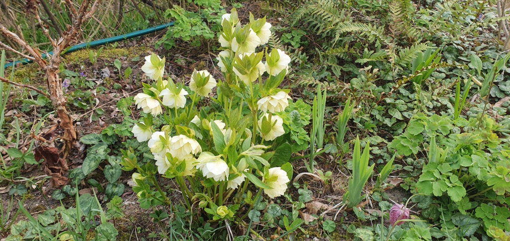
Input: How far away does the fern frond @ x=409, y=53 sit from the point where this was shot, in m? Use a full sentence.
Output: The camera's distance to the fern frond @ x=409, y=53 comes out to 1.47 meters.
Input: How far away does the blue garden hose @ x=100, y=41 sit from the point where this was shot, in m? Use a full sentence.
Output: The camera's distance to the blue garden hose @ x=100, y=41 comes out to 1.82 meters.
Input: How far away does the brown dead leaf @ x=52, y=165 sit from the point where this was shot, in m? Use a full sentence.
Output: The camera's distance to the brown dead leaf @ x=52, y=165 comes out to 1.25 meters.
Input: How far away does the hellebore plant @ x=219, y=130 sit from the point where this was shot, in m? Use a full sentence.
Output: The camera's distance to the hellebore plant @ x=219, y=130 comes out to 0.91 meters.
Input: How far away does the green flower stem @ x=184, y=191 sit from the point where this was shot, in m? Use a full sentence.
Output: The camera's distance to the green flower stem @ x=184, y=191 comes out to 1.06 meters.
Input: Quick one: is the blue garden hose @ x=100, y=41 under 0.04 meters wide?
Output: Yes
Input: Does the width of the hellebore plant @ x=219, y=130 exceed 0.85 meters?
Output: No
